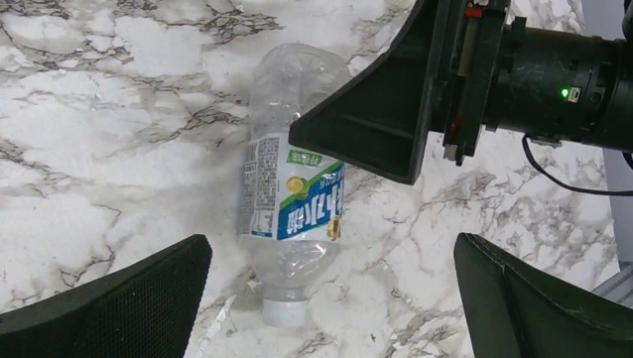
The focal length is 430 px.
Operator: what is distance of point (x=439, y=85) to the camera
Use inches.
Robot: 7.6
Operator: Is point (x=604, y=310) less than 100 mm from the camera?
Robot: Yes
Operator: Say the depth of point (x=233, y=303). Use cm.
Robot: 32.5
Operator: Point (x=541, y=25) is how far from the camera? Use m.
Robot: 0.585
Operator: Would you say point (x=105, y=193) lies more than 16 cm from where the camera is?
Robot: Yes
